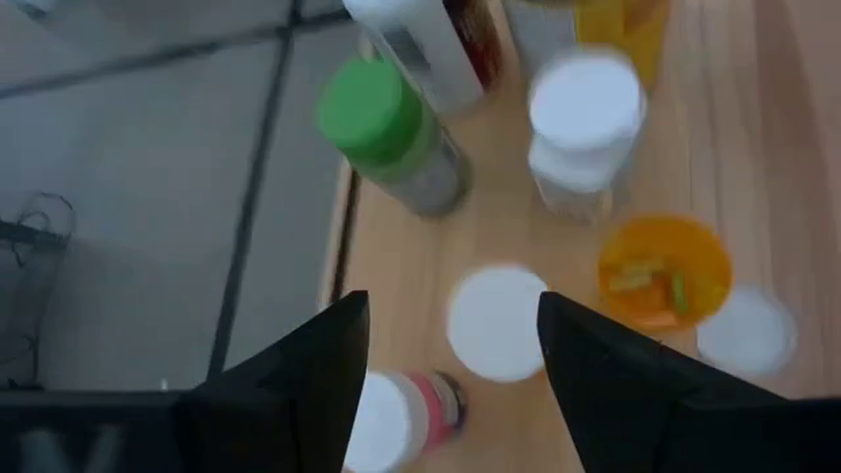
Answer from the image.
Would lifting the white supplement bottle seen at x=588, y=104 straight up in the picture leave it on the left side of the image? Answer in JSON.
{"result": "no"}
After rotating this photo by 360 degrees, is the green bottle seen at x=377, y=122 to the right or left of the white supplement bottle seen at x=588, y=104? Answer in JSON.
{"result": "left"}
